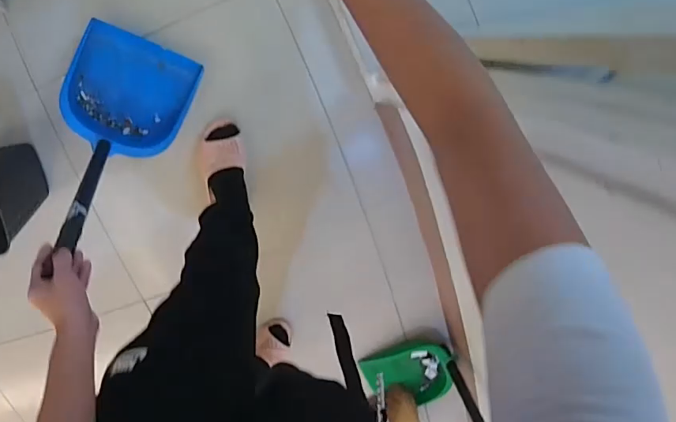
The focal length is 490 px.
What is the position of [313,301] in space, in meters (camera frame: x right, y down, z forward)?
(-0.055, 0.237, 1.262)

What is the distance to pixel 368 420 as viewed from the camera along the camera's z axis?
0.60 meters

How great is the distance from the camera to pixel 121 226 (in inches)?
42.81

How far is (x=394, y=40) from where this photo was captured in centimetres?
34.5

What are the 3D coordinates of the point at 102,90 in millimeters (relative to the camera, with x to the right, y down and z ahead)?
(-507, -257, 936)

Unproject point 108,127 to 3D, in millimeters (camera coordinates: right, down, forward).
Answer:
(-507, -178, 974)

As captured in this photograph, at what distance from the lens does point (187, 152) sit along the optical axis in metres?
1.09

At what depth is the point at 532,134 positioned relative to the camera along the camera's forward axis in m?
0.52

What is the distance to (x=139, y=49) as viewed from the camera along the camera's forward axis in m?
0.91

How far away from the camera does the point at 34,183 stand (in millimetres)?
985

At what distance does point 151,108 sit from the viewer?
98.9 centimetres

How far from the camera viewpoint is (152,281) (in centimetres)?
112.0
